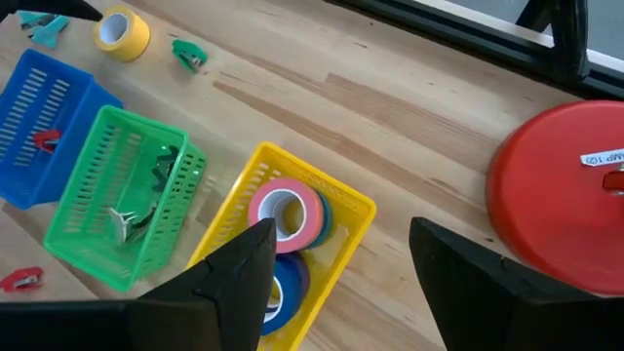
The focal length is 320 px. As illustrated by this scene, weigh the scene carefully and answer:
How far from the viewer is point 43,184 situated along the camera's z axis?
319mm

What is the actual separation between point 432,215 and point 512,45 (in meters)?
0.165

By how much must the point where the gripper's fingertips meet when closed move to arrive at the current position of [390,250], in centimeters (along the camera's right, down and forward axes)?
(5.5, 4.8, 17.5)

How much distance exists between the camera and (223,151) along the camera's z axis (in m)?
0.340

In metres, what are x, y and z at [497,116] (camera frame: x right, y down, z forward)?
(0.161, -0.054, 0.282)

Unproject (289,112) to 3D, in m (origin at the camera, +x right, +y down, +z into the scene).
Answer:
(-0.030, -0.066, 0.330)

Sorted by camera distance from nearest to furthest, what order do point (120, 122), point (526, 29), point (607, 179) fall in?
point (607, 179) < point (526, 29) < point (120, 122)

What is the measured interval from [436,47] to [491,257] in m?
0.282

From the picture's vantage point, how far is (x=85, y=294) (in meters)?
0.351

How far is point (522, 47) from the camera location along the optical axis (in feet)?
0.891

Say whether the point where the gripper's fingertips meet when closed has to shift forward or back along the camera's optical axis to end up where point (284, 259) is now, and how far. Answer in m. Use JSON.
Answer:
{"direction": "forward", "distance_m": 0.154}

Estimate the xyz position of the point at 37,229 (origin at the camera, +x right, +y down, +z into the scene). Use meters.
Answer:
(-0.343, 0.065, 0.382)

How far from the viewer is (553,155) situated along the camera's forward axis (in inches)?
9.54

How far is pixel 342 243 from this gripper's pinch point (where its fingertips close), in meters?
0.189

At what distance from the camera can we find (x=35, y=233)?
15.01 inches

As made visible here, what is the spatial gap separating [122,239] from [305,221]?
19.0cm

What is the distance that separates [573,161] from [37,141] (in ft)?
1.821

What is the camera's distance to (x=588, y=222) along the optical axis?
0.230m

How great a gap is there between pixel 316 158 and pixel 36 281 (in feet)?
1.177

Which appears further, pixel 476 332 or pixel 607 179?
pixel 607 179

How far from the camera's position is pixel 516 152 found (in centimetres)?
25.0

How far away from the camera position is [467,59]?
0.296 metres

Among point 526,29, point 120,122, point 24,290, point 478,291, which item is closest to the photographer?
point 478,291

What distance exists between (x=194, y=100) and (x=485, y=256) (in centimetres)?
35.4

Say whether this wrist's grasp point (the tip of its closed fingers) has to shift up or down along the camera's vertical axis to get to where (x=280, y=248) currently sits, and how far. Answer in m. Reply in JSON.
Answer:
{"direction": "down", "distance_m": 0.039}

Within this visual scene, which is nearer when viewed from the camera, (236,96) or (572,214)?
(572,214)
